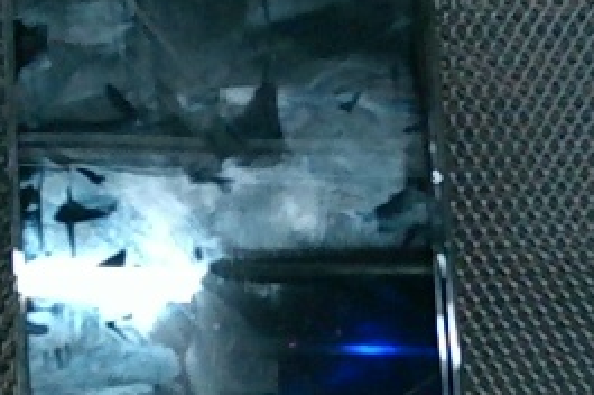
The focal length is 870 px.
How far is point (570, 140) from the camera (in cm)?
30.1
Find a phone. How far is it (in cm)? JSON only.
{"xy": [231, 250], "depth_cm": 13.9}
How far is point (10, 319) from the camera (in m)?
0.182
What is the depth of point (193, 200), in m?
0.139
